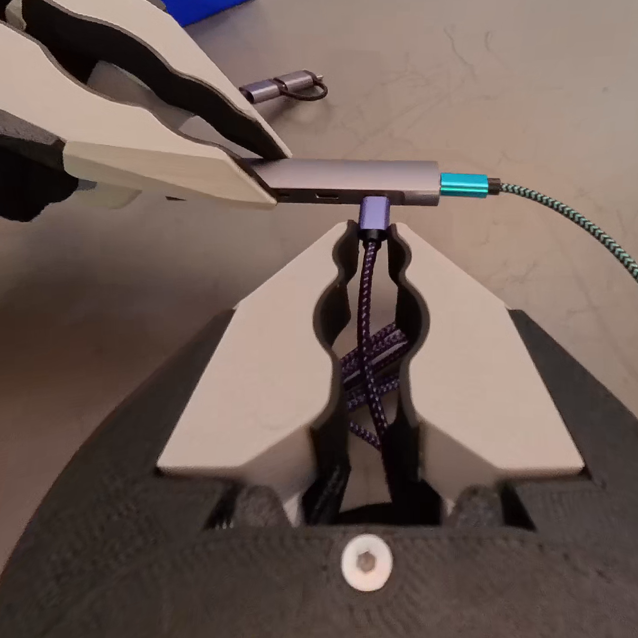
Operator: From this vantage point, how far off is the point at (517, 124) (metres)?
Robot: The depth is 0.224m.
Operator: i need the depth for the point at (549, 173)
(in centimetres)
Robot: Approximately 20.8cm.
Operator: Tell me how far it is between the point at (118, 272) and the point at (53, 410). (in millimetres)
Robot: Just about 71mm.
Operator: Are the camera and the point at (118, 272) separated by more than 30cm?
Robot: Nope.
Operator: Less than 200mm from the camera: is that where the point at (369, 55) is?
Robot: Nope.
